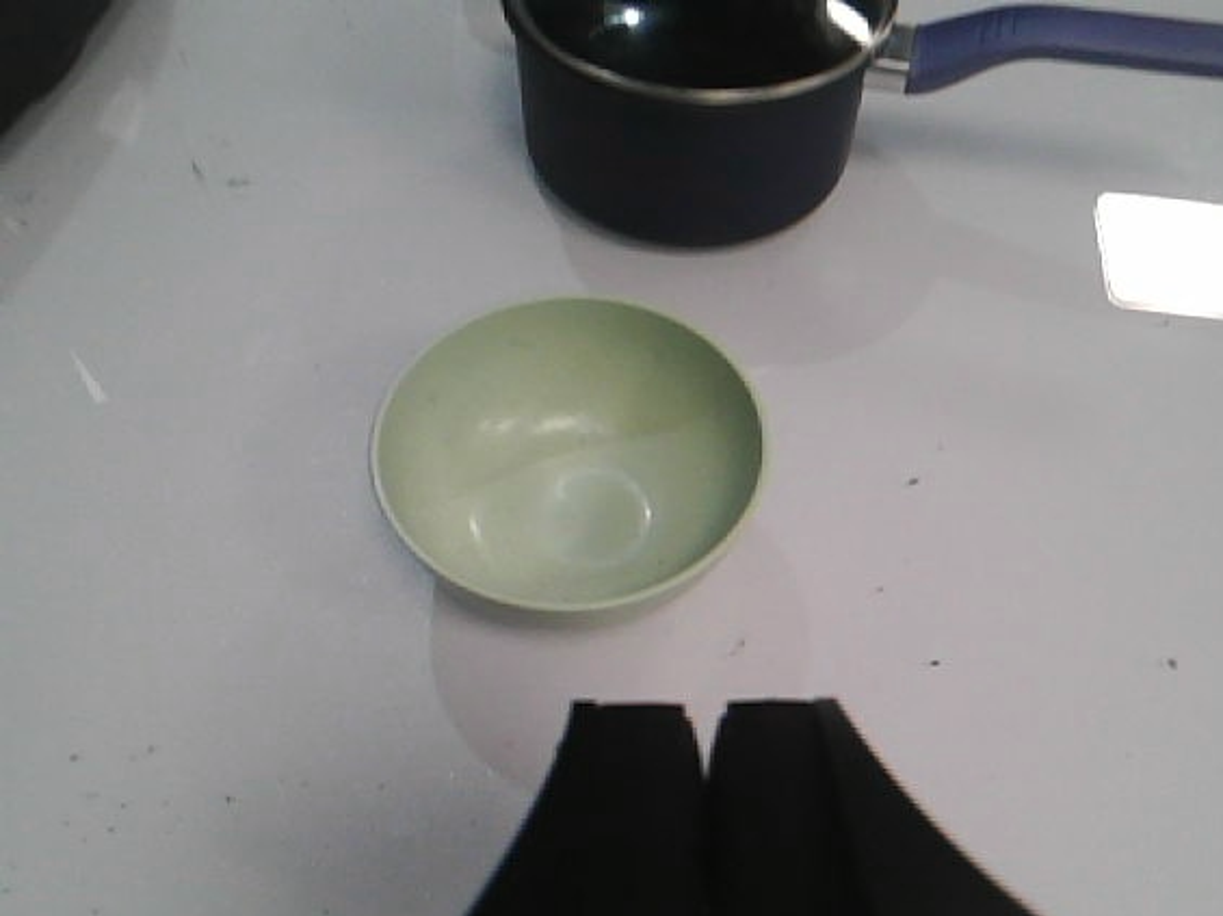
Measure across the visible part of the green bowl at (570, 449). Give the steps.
Real span ≈ 13.4 cm
Opposite edges: (373, 455), (763, 455)
Span in pixels = 763 − 373 = 390 px
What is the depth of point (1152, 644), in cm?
39.9
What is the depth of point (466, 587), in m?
0.340
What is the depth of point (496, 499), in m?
0.418
